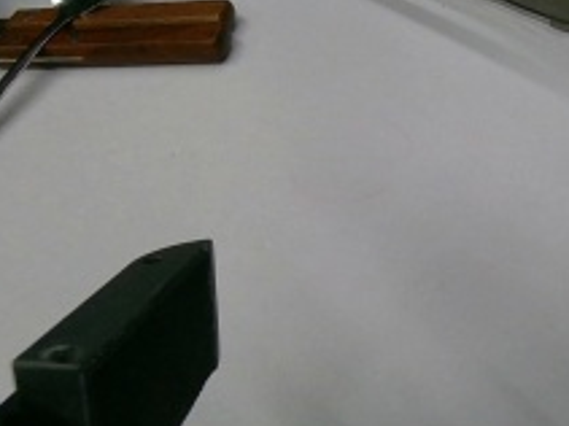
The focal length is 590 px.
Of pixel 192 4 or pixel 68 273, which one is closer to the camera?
pixel 68 273

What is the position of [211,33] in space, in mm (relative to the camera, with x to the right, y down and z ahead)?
(-26, -68, 231)

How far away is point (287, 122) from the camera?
20.2 cm

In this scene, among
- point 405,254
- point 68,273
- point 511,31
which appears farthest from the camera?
point 511,31

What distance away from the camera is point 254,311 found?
0.506ft

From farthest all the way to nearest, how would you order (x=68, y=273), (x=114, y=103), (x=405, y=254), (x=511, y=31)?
(x=114, y=103), (x=511, y=31), (x=68, y=273), (x=405, y=254)

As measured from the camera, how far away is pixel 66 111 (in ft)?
0.768

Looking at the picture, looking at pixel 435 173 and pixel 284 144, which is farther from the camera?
pixel 284 144

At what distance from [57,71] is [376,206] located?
15.4cm

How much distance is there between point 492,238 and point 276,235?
0.198ft

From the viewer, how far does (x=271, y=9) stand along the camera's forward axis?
0.832ft

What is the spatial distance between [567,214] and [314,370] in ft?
0.261

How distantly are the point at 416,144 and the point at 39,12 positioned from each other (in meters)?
0.177

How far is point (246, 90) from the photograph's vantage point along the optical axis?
0.219 m

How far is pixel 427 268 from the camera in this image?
150mm

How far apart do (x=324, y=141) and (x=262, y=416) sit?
91mm

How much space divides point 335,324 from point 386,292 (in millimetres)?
15

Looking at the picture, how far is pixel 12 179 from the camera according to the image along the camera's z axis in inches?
8.43

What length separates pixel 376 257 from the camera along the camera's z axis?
156mm

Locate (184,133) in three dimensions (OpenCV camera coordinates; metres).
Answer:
(-0.033, -0.027, 0.210)

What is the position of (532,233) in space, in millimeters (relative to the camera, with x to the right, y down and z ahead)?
(66, 5, 148)

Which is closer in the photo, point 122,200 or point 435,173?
point 435,173

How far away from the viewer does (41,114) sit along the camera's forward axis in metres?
0.236
